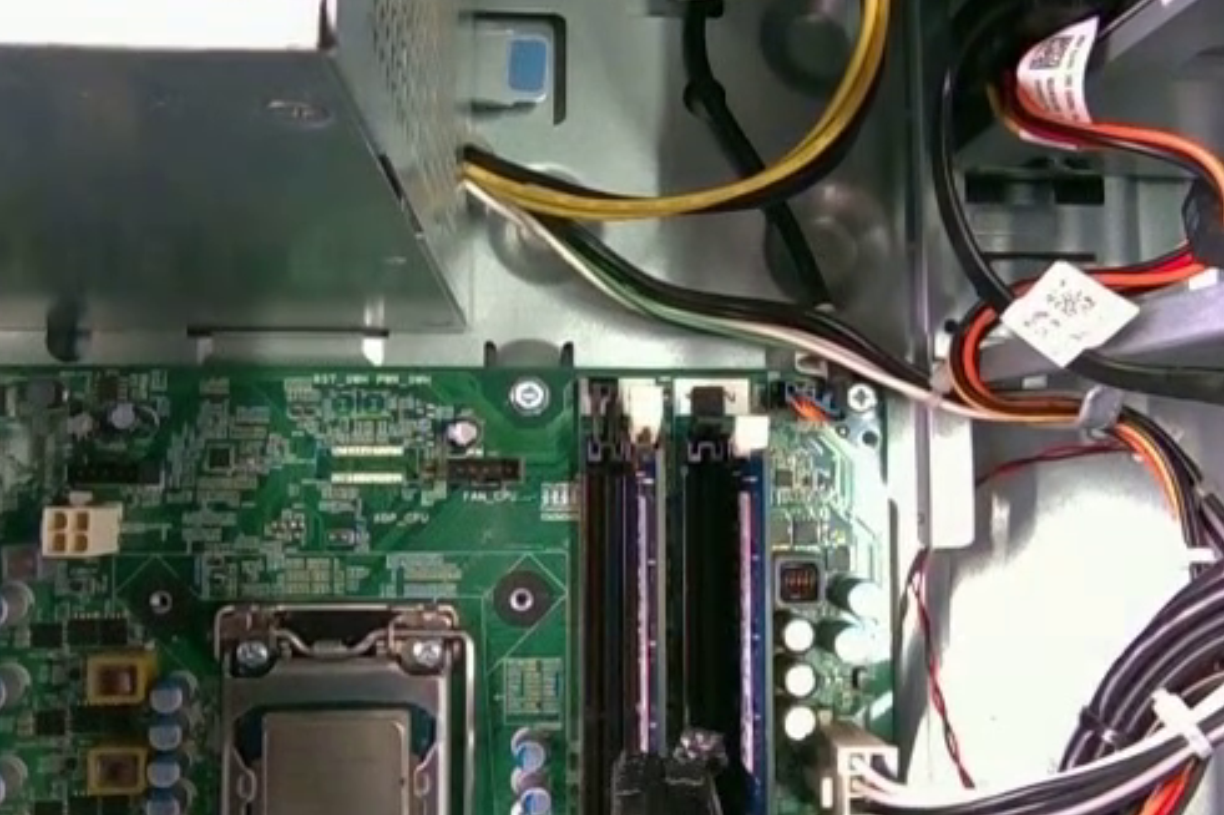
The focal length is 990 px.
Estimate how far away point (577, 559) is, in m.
0.21
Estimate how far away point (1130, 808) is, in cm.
16.8
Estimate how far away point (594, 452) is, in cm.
21.0
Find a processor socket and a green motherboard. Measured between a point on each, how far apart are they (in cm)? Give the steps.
Processor socket: at (337, 783), depth: about 20.1 cm
Green motherboard: at (183, 494), depth: about 20.8 cm
Gap in the image plane: about 6.8 cm
Depth gap = 20.8 - 20.1 = 0.7 cm
Straight-line distance = sqrt(gap in the image plane^2 + depth gap^2) = sqrt(6.8^2 + 0.7^2) = 6.8 cm
